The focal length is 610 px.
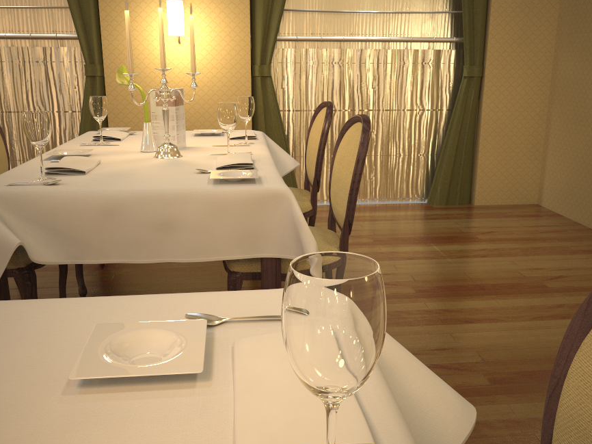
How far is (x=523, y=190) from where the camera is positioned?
5.10m

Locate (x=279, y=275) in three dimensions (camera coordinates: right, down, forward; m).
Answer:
(-0.06, 0.18, 2.08)

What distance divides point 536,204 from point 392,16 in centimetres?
197

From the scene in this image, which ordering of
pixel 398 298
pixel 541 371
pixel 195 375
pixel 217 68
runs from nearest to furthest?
pixel 195 375 → pixel 541 371 → pixel 398 298 → pixel 217 68

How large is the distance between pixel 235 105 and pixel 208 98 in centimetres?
223

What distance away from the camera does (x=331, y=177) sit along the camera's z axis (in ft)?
8.44

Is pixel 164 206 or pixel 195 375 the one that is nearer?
pixel 195 375

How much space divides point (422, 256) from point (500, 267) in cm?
46

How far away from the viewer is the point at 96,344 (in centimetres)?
81

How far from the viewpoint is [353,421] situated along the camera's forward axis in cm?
64

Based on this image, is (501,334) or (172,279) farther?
(172,279)

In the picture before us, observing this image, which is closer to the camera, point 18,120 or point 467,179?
point 18,120

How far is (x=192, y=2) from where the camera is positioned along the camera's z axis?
4.45 metres

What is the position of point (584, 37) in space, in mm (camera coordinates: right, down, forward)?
(2095, -1338, 4409)

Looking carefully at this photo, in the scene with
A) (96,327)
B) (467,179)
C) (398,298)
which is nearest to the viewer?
(96,327)

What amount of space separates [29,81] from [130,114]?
81cm

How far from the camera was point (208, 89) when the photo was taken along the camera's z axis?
4616mm

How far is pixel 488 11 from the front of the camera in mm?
4740

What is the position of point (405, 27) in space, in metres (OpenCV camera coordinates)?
(0.88, -1.56, 4.89)

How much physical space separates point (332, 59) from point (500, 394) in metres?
3.33

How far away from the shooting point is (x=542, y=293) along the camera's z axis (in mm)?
3127

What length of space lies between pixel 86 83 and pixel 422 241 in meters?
2.72

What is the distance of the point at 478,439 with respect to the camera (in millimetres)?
1899
